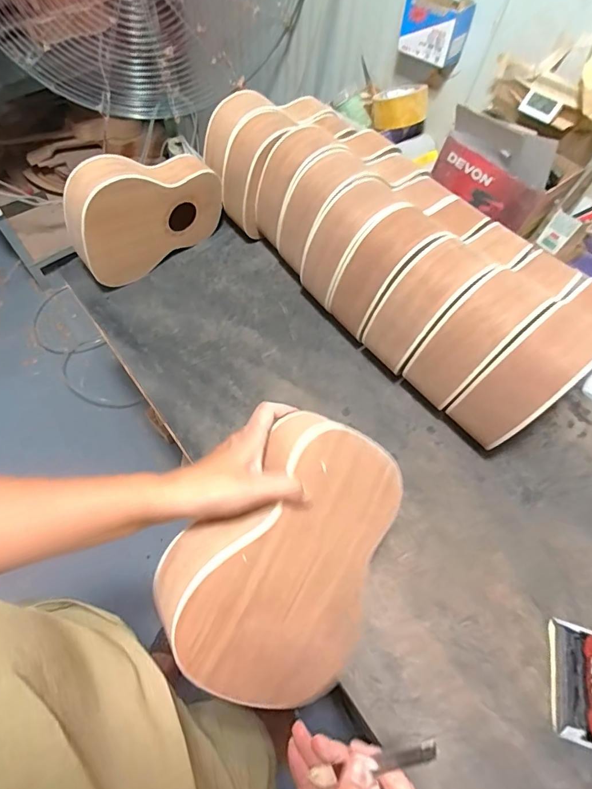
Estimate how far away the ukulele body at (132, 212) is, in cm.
73.2
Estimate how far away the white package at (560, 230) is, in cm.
74.2
